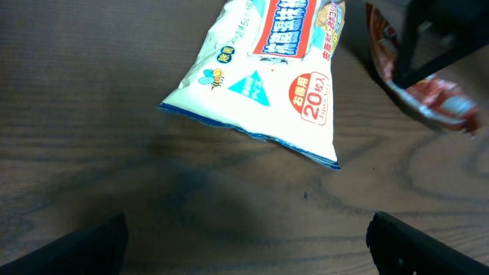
<question>Based on the hand-eye camera, up or down to aim at the snack packet near (255,88)?</question>
<answer>Up.</answer>
<question>Tell me the distance from the viewpoint to the snack packet near (255,88). Roughly is fine. Spell it out.</question>
<answer>Eighteen centimetres.</answer>
